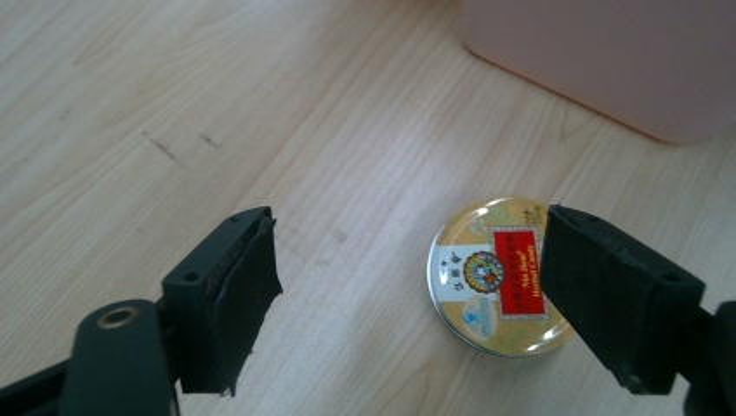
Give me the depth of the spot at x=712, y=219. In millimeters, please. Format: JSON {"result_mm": 187}
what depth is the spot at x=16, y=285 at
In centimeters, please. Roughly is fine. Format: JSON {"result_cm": 21}
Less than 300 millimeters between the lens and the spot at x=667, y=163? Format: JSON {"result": true}
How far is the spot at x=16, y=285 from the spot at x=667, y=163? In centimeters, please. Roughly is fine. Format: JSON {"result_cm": 36}
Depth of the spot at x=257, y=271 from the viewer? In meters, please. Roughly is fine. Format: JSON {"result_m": 0.09}
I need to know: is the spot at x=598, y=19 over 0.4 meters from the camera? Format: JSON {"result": false}
